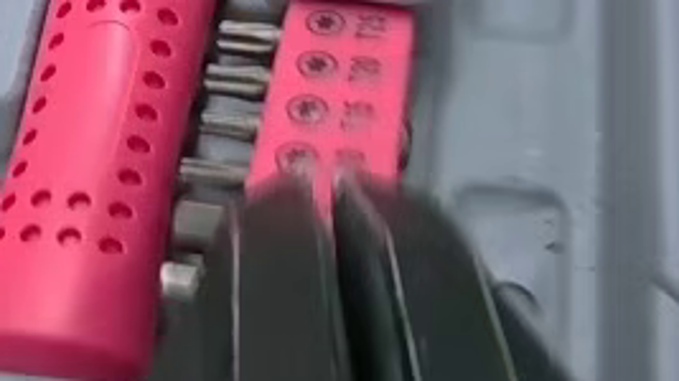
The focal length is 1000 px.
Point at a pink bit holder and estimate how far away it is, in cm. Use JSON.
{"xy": [334, 97], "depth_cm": 11.4}
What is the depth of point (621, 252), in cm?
11.1
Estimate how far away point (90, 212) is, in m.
0.11
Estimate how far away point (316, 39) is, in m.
0.12
